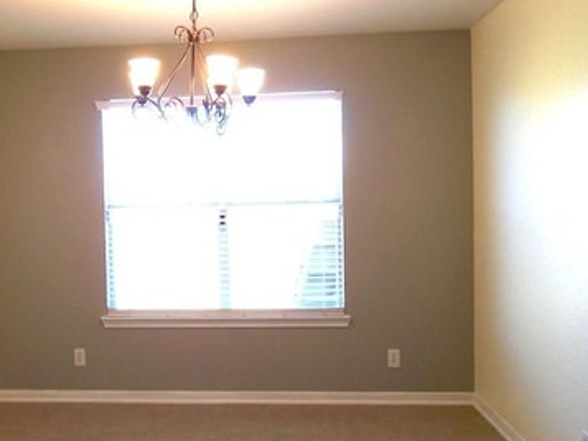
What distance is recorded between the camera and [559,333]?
3.20 metres

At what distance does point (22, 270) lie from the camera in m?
4.40

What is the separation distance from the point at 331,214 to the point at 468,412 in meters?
1.57

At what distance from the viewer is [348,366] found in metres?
4.51

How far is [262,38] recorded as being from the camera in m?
4.40

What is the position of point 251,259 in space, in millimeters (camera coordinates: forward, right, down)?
(4508, -306, 272)

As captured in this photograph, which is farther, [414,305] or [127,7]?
[414,305]

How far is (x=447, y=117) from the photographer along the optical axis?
177 inches

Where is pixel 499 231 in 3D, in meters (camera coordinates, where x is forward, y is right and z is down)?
(4.01, 1.20, 0.07)

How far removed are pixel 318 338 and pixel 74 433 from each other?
174 cm

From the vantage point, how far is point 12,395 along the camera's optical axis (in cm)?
440

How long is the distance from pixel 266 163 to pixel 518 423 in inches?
87.0

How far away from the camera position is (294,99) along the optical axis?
4453mm

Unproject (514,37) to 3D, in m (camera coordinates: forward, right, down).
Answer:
(3.73, 1.18, -0.99)

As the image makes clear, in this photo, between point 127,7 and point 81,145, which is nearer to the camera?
point 127,7

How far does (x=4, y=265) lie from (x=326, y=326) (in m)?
2.34

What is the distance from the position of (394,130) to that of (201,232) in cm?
148

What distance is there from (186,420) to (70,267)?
1364 millimetres

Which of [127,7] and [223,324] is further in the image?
[223,324]

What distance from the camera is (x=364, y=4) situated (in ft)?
12.3

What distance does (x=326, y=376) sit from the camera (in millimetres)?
4501
